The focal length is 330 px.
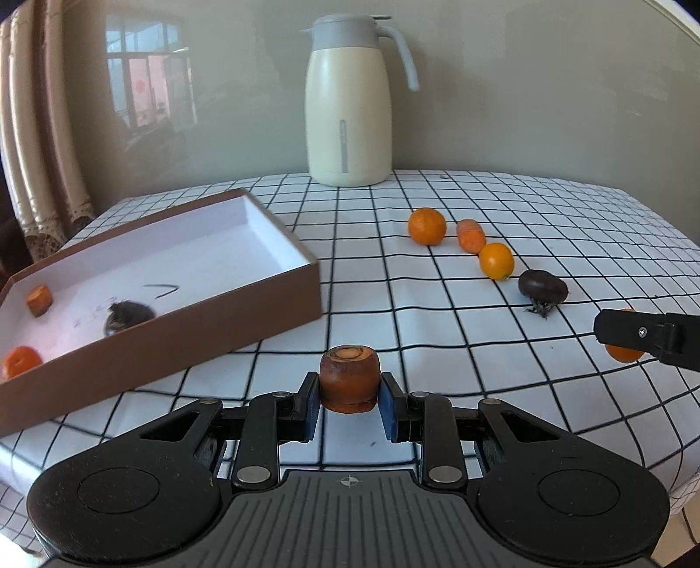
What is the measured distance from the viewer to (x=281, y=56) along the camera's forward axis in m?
0.430

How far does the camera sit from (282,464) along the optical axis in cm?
14.6

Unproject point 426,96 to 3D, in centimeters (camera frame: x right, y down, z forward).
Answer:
(13.3, -35.5, 47.4)

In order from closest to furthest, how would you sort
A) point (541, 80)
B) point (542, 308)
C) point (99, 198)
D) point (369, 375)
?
point (369, 375) → point (542, 308) → point (541, 80) → point (99, 198)

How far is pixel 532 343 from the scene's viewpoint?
20.2cm

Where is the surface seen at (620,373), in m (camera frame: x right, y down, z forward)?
(0.192, 0.051, 0.169)

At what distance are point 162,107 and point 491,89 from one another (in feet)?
1.995

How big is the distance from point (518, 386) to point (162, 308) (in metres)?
0.271

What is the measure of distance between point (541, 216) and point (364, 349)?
1.222 feet

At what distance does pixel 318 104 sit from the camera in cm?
39.3

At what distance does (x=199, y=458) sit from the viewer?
2.67 inches

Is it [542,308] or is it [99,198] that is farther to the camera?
[99,198]

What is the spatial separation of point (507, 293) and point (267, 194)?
358 millimetres

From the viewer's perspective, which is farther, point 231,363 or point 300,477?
point 231,363

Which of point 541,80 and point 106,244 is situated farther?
point 541,80

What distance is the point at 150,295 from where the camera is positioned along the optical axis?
258mm

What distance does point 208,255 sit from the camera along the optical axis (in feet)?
1.021

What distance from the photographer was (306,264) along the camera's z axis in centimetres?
20.5

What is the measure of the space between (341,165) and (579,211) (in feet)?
1.228

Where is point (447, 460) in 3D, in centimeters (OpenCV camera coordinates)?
(2.2, 3.6, 6.6)

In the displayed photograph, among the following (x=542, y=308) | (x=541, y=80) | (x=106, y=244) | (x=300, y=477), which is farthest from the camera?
(x=541, y=80)

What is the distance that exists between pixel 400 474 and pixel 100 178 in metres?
0.787

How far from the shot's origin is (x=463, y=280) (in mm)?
266
